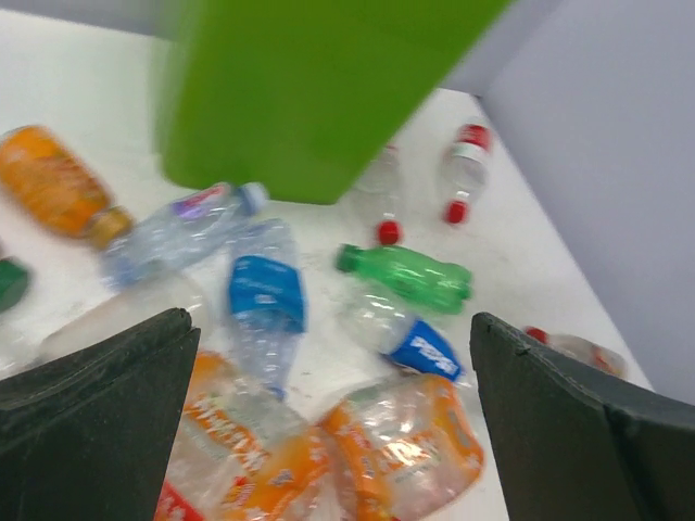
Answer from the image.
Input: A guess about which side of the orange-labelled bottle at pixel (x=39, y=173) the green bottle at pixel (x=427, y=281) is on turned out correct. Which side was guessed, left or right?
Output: Right.
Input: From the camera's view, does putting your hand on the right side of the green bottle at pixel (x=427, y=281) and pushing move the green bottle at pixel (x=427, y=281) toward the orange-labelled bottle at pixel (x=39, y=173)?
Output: Yes.
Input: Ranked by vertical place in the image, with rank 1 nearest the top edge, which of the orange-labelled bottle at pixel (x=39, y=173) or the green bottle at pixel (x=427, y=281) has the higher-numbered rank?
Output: The green bottle.
